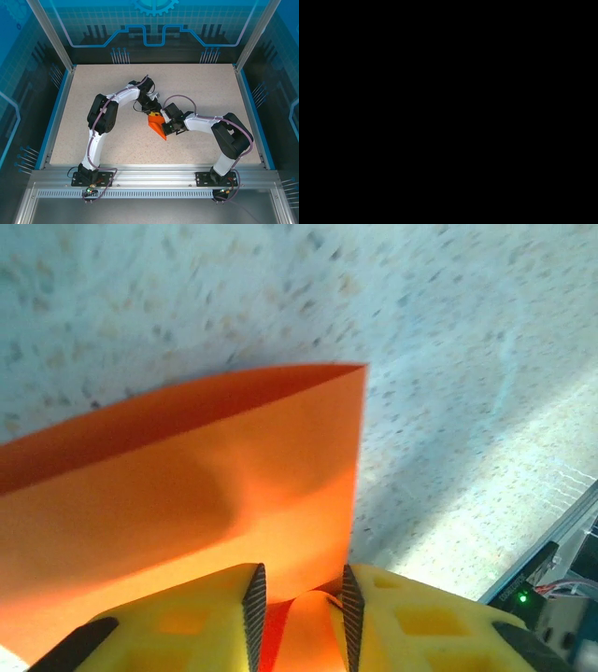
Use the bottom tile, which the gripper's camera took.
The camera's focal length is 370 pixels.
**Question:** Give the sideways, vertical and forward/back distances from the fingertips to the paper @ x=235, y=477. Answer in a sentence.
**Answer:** My fingers reach the paper @ x=235, y=477 once I move 2 cm to the left, 2 cm up and 2 cm forward.

